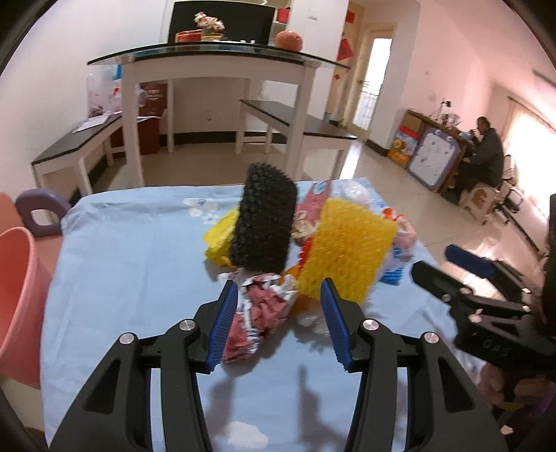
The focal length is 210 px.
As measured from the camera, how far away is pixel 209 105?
1510 millimetres

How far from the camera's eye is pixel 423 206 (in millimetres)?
1661

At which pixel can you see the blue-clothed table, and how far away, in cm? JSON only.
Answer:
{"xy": [125, 278], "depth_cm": 17.2}

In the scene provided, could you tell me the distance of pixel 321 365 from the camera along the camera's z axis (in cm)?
14.8

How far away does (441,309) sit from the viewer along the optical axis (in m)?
0.199

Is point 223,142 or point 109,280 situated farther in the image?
point 223,142

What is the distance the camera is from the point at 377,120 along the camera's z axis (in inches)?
94.87

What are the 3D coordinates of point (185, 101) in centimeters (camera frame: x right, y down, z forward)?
(-76.4, -104.1, 140.6)

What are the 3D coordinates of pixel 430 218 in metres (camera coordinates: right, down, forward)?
(1.307, -0.095, 1.518)

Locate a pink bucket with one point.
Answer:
(13, 298)

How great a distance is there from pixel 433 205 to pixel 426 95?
64.43 inches

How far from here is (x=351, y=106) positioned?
9.692ft

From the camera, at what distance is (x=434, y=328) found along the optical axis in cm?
17.8

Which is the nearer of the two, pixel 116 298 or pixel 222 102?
pixel 116 298

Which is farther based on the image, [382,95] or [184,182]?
[382,95]

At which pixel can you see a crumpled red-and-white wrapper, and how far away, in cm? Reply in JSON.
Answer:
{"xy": [259, 313], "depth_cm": 14.2}

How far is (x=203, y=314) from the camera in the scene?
8.6 centimetres

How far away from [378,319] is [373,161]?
7.994ft

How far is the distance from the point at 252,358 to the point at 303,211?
179 millimetres

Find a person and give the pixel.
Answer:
(487, 149)

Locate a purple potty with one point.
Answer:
(40, 212)

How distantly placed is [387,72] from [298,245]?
2979 millimetres

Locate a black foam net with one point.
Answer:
(265, 229)
